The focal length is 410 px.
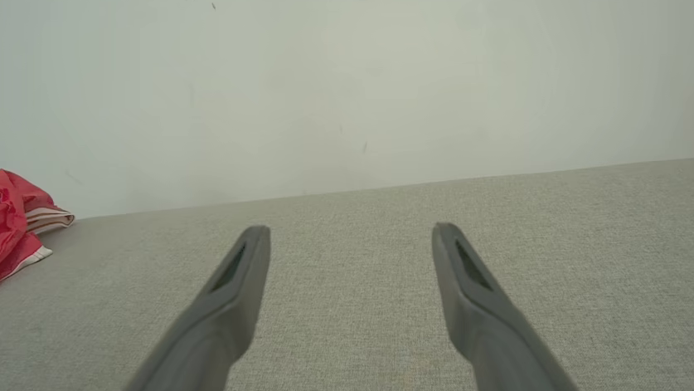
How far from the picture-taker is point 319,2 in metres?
0.599

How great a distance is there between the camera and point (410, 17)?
58.1 centimetres

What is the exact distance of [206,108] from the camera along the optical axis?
0.699 meters

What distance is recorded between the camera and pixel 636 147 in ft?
1.889

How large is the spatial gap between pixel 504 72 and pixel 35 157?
2.862 feet

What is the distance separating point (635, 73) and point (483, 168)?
237mm

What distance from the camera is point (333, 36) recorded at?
24.08 inches

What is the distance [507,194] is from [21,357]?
445mm

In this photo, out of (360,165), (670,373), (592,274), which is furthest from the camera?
(360,165)

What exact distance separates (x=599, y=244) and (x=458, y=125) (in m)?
0.356

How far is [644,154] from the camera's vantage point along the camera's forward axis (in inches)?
22.70

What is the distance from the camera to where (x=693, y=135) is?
553 millimetres

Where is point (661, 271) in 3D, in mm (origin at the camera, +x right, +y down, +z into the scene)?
(212, 50, 257)

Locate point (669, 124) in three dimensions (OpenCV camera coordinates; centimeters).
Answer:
(45.8, -10.1, 55.5)

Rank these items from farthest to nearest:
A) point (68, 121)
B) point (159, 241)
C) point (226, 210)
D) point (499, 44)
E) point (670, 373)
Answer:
point (68, 121) → point (499, 44) → point (226, 210) → point (159, 241) → point (670, 373)

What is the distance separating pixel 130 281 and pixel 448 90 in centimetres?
48.0

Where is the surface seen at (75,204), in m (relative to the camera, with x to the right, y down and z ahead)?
(-0.548, 0.019, 0.839)

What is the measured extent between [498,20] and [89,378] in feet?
1.970

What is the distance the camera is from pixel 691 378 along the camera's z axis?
187 millimetres

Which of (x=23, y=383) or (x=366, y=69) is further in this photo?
(x=366, y=69)

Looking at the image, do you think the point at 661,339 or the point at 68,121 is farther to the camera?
the point at 68,121

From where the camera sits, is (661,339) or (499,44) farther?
(499,44)

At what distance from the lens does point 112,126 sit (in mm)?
751
